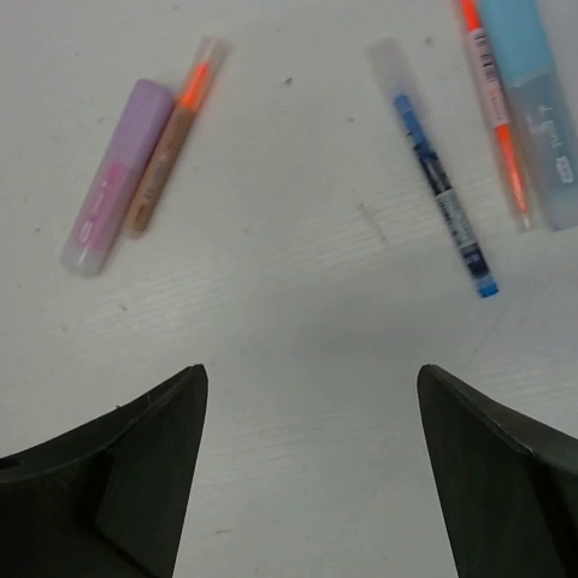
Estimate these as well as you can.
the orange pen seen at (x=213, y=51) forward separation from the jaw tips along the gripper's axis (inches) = 7.2
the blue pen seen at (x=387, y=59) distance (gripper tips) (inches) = 6.8
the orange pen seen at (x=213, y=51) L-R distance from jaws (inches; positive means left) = 2.1
